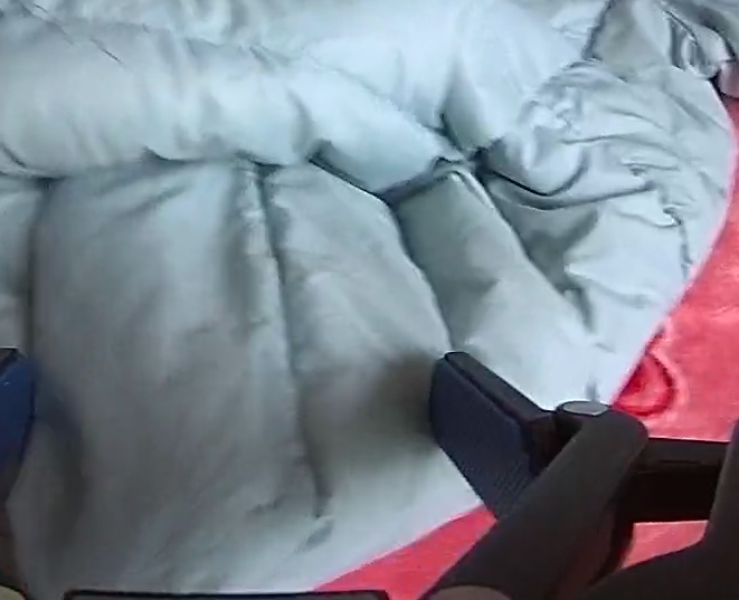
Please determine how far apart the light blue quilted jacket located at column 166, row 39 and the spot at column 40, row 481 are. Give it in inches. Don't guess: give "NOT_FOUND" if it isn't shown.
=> Just about 3.9 inches.
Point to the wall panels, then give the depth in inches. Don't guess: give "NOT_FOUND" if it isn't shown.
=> NOT_FOUND
